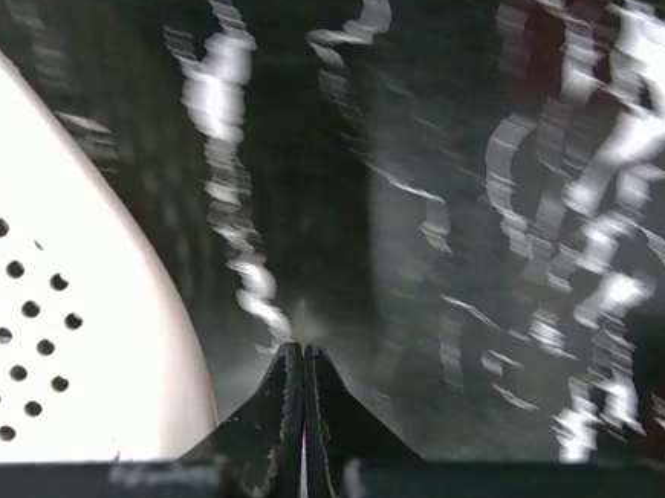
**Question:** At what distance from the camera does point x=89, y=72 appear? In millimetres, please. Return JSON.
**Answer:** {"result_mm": 159}

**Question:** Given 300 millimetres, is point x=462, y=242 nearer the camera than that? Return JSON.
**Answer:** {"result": true}

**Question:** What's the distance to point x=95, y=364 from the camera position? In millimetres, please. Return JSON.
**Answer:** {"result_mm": 172}

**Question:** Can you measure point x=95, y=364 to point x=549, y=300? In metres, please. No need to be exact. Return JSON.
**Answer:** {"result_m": 0.14}

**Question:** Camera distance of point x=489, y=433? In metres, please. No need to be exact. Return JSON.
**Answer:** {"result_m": 0.20}

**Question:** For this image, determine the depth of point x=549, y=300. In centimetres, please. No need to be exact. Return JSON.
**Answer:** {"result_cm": 19}

